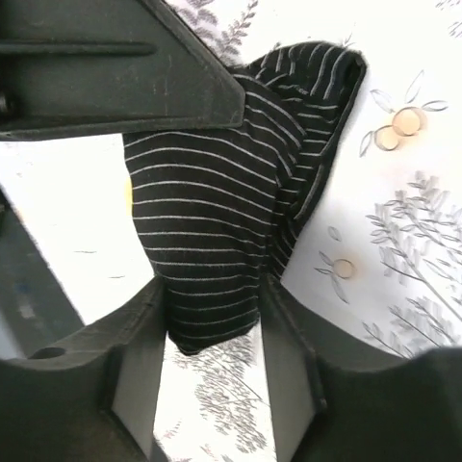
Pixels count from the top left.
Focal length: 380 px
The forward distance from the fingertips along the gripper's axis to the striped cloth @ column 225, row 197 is 1.4 centimetres.
